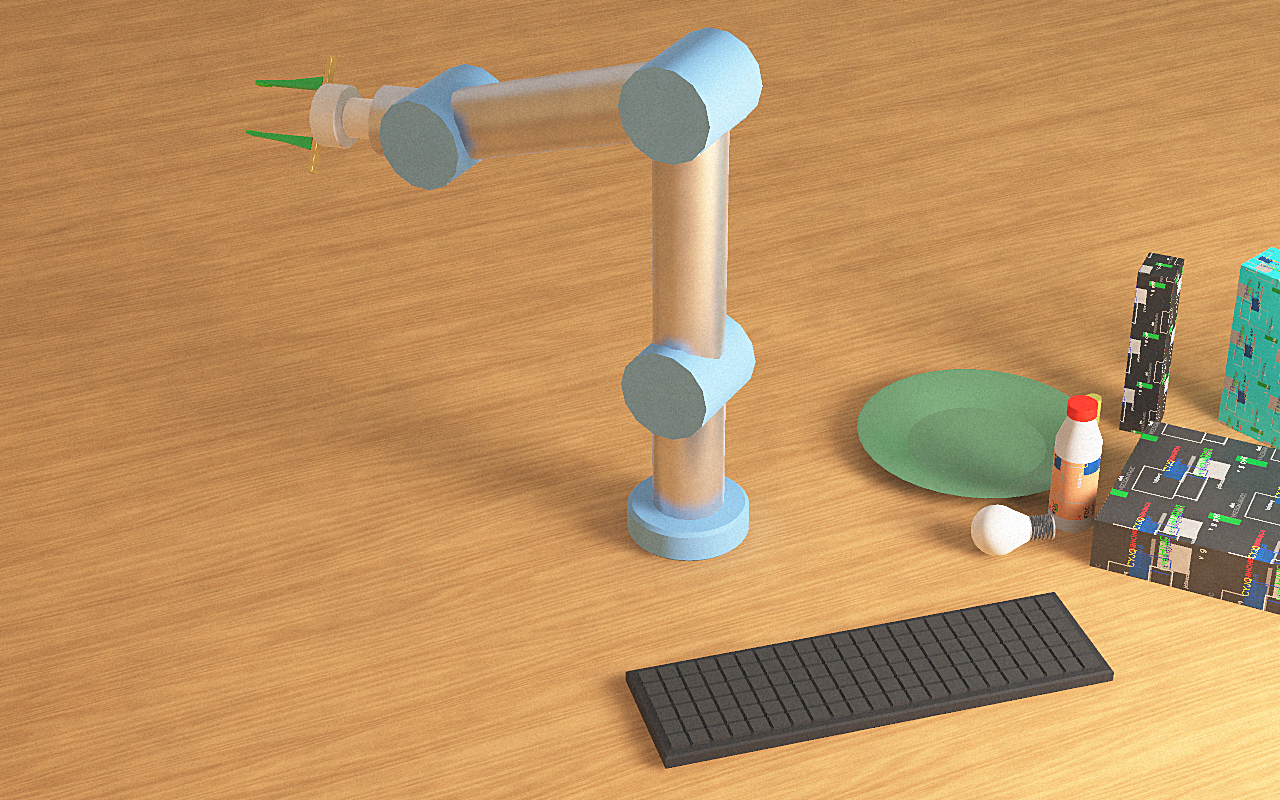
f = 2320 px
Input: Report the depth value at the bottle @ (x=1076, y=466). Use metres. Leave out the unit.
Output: 2.32
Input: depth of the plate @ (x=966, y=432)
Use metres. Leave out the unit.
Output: 2.52
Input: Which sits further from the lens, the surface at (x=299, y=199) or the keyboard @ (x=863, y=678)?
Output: surface at (x=299, y=199)
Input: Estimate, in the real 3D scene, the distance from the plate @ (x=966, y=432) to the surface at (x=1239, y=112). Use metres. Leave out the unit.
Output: 0.95
